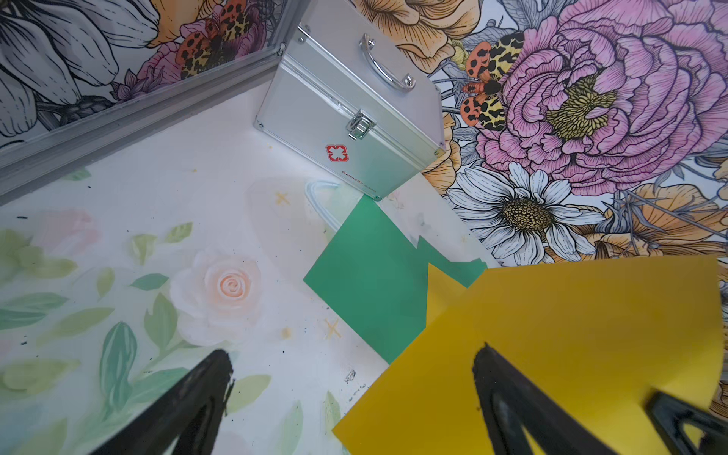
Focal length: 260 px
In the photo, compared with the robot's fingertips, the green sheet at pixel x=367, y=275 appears higher.
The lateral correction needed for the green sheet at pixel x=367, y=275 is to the right.
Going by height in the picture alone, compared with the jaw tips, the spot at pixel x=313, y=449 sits lower.
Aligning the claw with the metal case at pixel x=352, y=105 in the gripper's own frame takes 0.004 metres left and 0.063 metres up.
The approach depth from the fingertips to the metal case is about 0.300 metres.
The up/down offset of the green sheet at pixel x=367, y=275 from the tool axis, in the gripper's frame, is 0.169 metres down.
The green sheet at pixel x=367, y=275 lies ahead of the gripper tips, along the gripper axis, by 0.263 metres.
